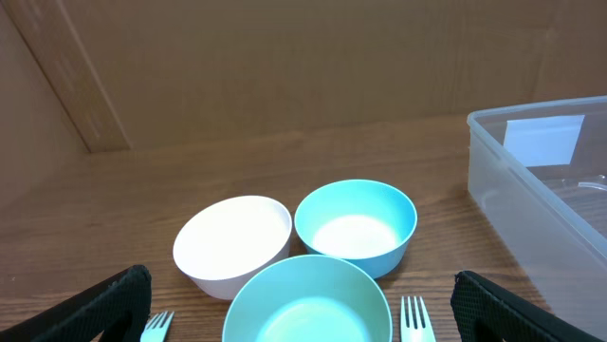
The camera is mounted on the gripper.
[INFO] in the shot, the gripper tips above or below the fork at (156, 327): above
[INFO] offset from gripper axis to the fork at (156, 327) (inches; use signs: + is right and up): (-5, -7)
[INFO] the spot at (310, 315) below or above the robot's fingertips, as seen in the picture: below
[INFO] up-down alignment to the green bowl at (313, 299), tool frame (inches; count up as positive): -6
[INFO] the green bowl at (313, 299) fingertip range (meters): 0.19
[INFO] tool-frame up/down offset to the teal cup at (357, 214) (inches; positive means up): -5
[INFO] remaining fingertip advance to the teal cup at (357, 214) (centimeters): 24
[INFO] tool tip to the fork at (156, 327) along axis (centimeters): 11
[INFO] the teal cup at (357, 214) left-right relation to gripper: right
